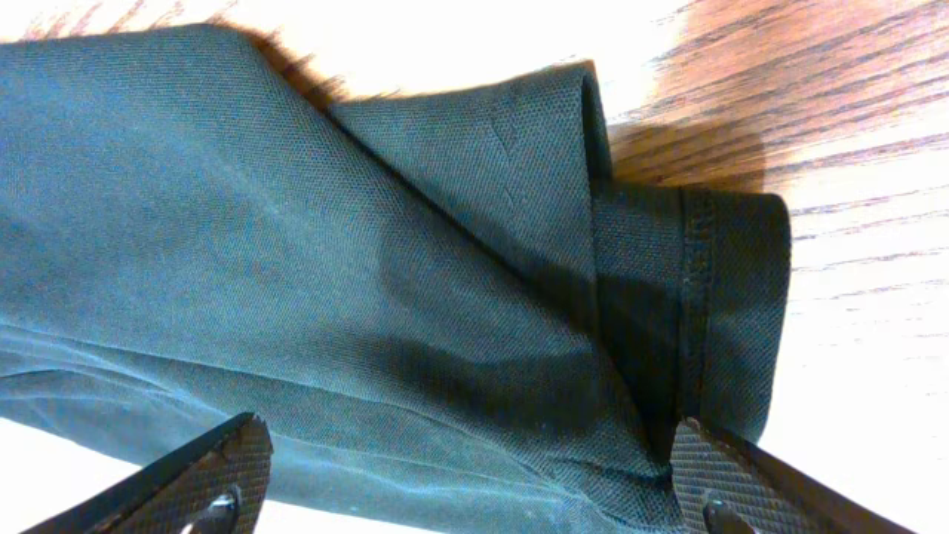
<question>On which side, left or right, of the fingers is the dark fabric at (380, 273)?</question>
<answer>left</answer>
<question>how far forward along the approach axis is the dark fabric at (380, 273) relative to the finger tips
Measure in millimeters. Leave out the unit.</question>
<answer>53</answer>
